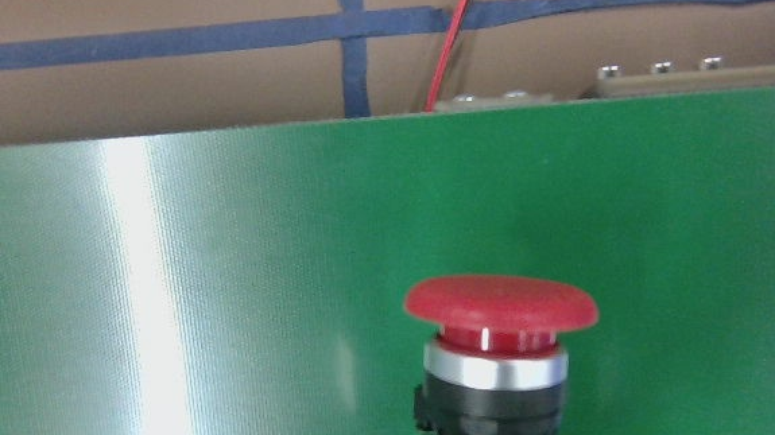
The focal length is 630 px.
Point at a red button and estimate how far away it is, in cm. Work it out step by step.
Position in the image: (487, 313)
Opposite edges: (406, 309), (597, 320)
Apparent size = sqrt((597 - 406)**2 + (320 - 309)**2) = 191 px
Actual size ~ 4.0 cm
Distance = focal length * actual size / apparent size = 630 * 4.0 / 191 = 13.2 cm
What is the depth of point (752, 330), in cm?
18.0
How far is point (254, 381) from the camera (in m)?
0.186
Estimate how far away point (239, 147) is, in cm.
17.5
